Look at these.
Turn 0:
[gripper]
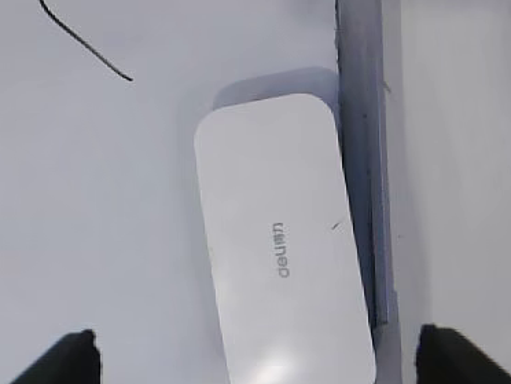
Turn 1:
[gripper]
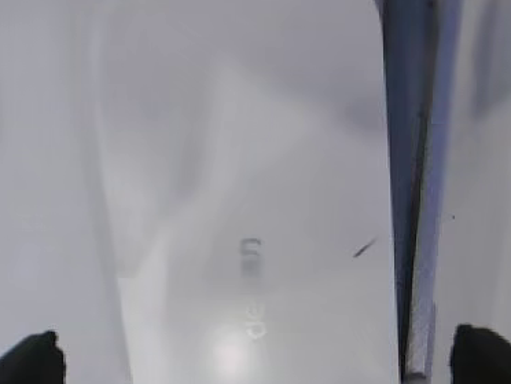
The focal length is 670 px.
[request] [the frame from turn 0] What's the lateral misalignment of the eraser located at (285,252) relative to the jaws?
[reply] Right: 16 millimetres
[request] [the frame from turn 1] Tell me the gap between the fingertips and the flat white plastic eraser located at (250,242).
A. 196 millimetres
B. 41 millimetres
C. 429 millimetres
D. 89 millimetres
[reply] B. 41 millimetres
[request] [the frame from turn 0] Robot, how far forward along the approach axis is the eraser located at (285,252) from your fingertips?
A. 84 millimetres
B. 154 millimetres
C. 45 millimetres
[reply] B. 154 millimetres
